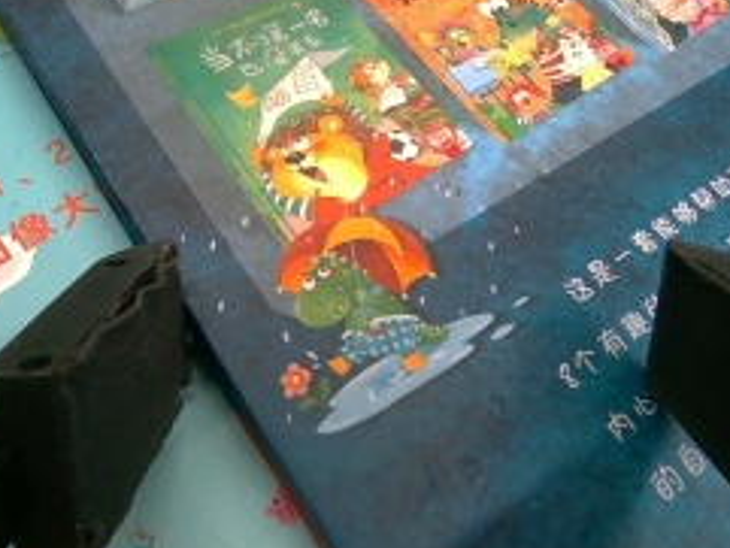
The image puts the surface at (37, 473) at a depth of 2.4 inches.
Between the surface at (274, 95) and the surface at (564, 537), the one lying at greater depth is the surface at (274, 95).
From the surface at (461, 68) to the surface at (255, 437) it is 2.9 inches.
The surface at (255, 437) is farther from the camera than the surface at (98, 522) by 1.3 inches.
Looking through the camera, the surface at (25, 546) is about 2.5 inches away.
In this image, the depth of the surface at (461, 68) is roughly 4.7 inches.
